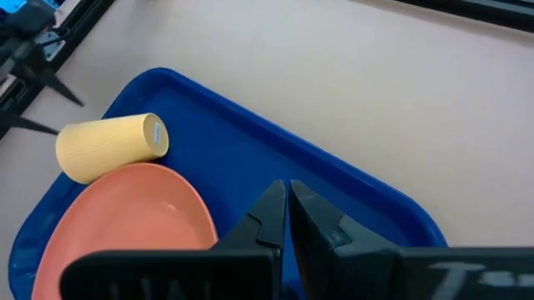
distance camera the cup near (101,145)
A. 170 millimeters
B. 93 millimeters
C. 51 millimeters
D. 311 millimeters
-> D
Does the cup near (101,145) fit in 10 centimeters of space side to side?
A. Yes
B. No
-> A
